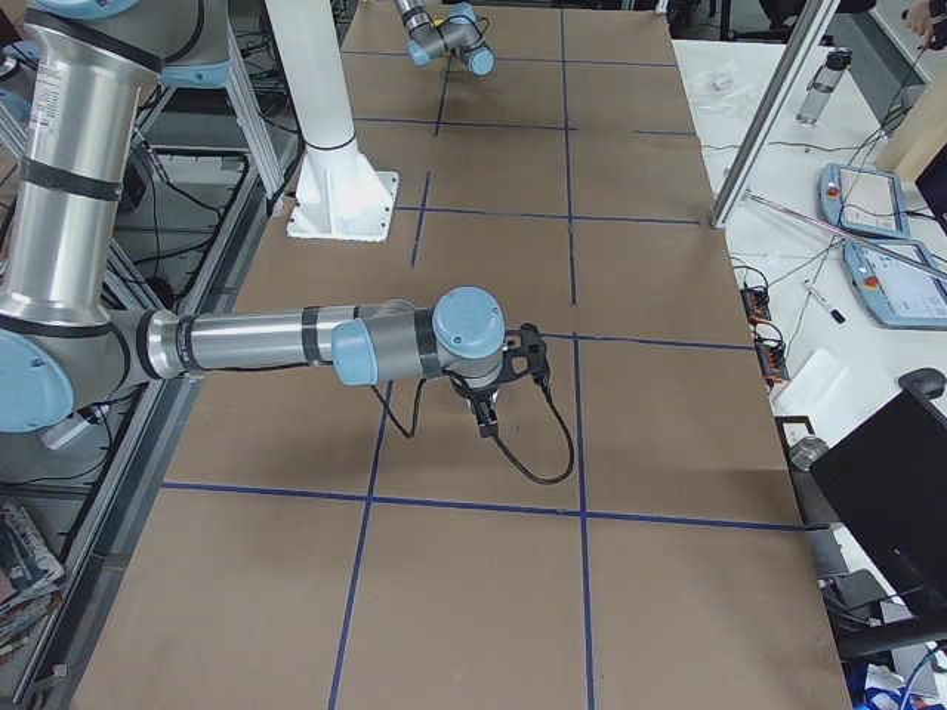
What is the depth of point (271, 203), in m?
1.458
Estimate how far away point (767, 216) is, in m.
1.627
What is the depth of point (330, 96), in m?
1.180
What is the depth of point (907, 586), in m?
0.861
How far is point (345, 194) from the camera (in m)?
1.387
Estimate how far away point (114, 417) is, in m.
1.922
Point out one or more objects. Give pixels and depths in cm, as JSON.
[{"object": "white pedestal column", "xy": [338, 194], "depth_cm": 137.1}, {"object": "aluminium frame post", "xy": [813, 25], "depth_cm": 101.6}, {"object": "silver metal cup", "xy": [807, 450], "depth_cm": 110.0}, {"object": "metal grabber stick", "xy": [789, 212], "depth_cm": 163.0}, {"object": "stack of magazines", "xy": [30, 574], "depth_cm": 151.9}, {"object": "clear water bottle", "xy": [826, 79], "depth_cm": 181.1}]
